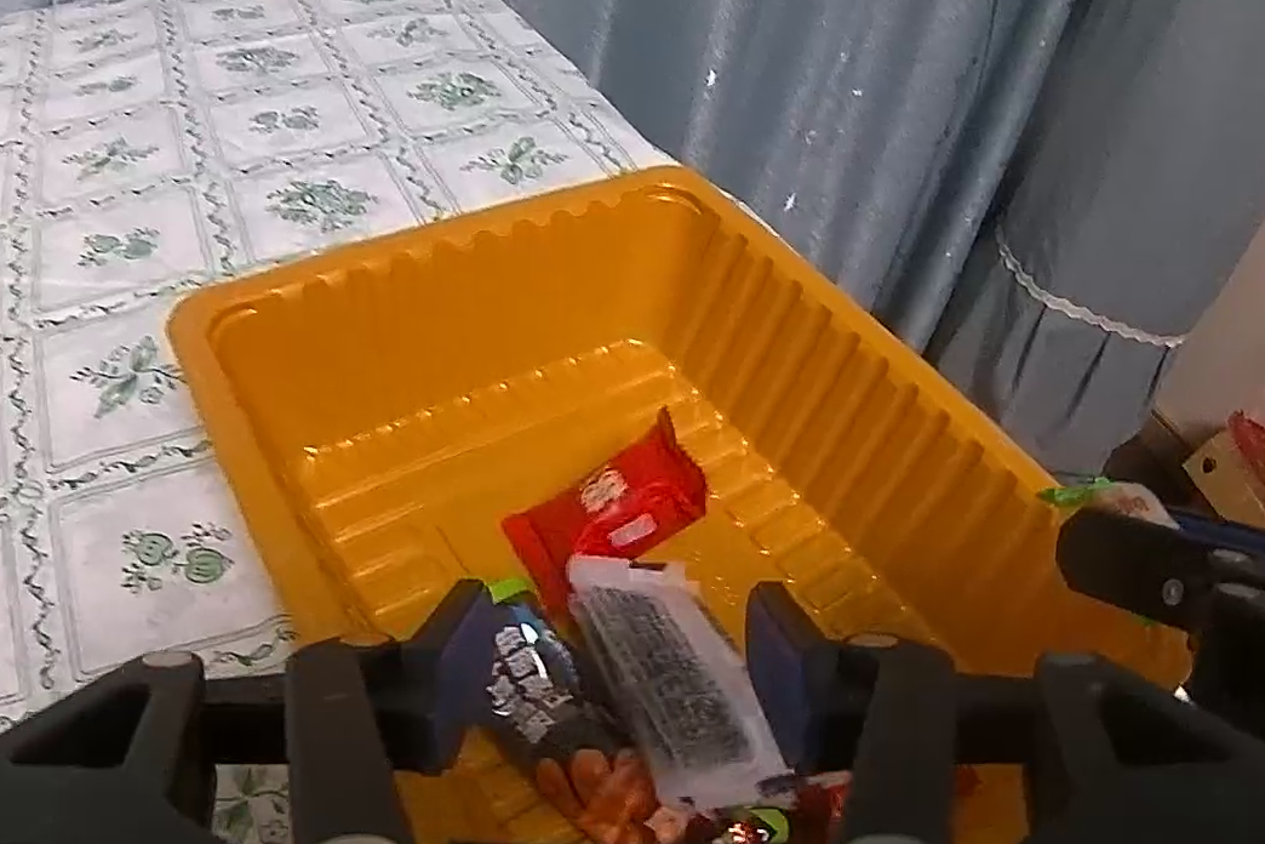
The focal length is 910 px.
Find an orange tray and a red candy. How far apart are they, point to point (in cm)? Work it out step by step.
Orange tray: pixel (388, 393), depth ~ 32.4 cm
Red candy: pixel (650, 485), depth ~ 28.8 cm
Gap in the image plane ~ 9.9 cm
Depth gap = 32.4 - 28.8 = 3.6 cm
Total distance = sqrt(gap in the image plane**2 + depth gap**2) = sqrt(9.9**2 + 3.6**2) = 10.5 cm
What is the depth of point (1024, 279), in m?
1.238
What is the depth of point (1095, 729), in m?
0.075
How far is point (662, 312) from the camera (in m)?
0.378
